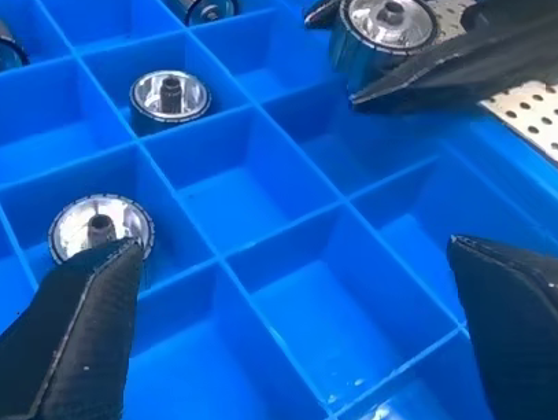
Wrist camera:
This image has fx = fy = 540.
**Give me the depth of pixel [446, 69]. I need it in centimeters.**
17.6 cm.

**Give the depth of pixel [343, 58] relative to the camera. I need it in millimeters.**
191 mm.

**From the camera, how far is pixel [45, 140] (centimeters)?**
21.4 cm.

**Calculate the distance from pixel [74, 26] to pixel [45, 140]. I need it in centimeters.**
6.9 cm.

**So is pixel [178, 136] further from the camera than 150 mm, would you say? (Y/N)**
Y.

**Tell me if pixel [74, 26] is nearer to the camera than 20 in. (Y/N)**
Y.

